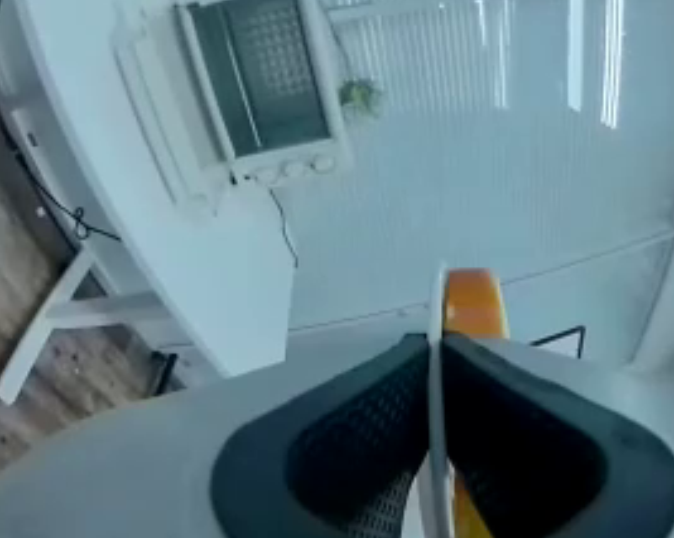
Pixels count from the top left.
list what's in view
A toaster oven, white tables, a small green plant, black gripper fingers, a thin pale object with something orange behind it, a dark cord and a wood-look floor.
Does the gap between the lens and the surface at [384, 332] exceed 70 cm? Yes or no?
Yes.
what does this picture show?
A black two-finger gripper closed on a thin pale object over a white table, with a white toaster oven on another table nearby.
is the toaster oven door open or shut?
looks shut
